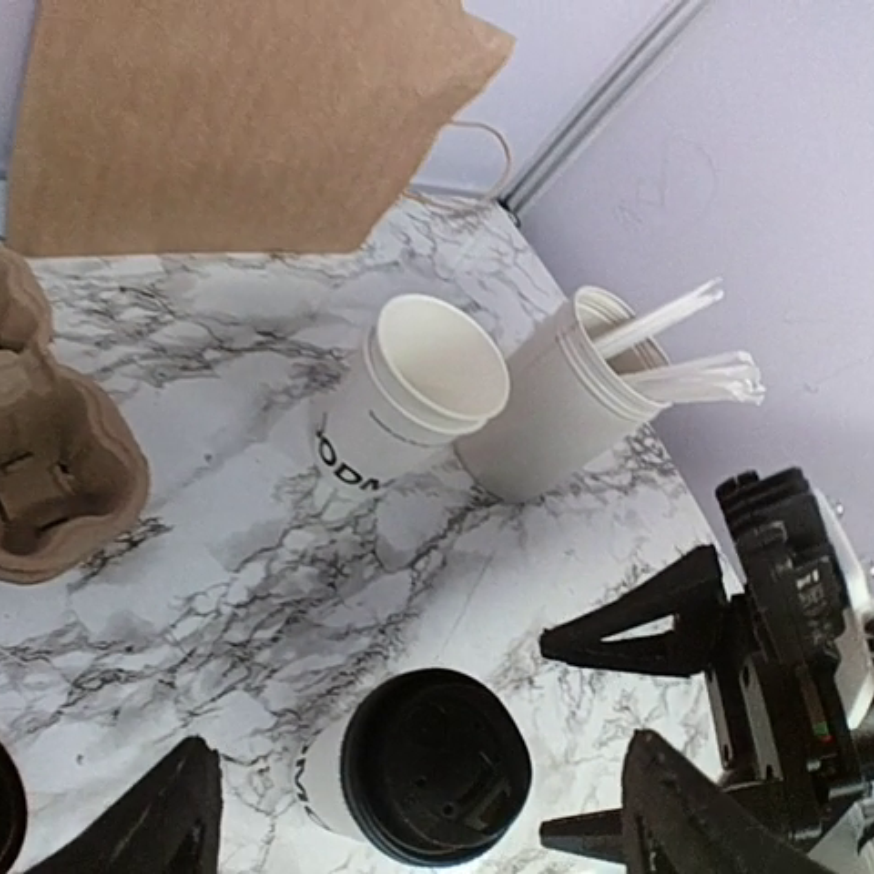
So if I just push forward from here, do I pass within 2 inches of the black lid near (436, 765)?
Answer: No.
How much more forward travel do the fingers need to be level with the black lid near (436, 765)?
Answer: 0.090 meters forward.
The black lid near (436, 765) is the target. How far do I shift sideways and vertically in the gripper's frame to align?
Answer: 0.008 meters right / 0.123 meters down.
